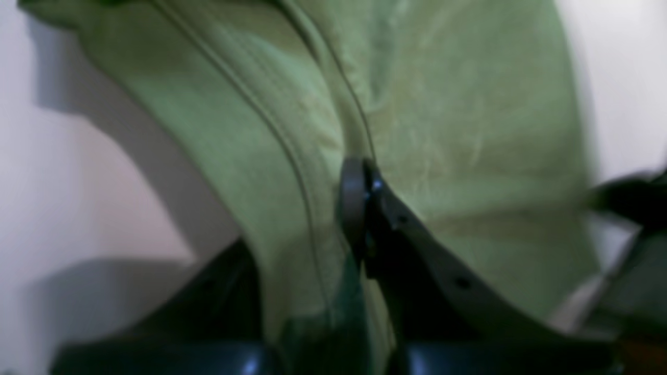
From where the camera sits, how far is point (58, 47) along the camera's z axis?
8.4cm

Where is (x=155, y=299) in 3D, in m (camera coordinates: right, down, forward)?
(-0.066, 0.039, 0.101)

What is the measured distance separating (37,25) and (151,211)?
65mm

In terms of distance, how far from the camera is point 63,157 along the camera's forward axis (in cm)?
8.6

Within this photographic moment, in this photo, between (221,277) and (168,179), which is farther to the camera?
(168,179)

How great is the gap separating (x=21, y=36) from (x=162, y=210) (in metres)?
0.064

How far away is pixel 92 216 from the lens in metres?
0.092

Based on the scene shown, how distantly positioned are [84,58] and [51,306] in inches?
3.13

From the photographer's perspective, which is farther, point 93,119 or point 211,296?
point 93,119

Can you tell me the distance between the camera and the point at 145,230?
99 mm

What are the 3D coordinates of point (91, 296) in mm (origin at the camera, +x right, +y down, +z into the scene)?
(-83, 36, 94)

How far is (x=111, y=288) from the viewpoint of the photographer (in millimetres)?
96

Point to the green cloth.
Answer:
(442, 114)

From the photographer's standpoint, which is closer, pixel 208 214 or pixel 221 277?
pixel 221 277

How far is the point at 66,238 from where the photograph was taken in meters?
0.089

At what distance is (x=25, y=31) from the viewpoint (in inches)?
3.21

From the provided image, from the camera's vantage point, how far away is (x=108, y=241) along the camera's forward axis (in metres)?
0.094

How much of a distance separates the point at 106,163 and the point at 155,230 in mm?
27
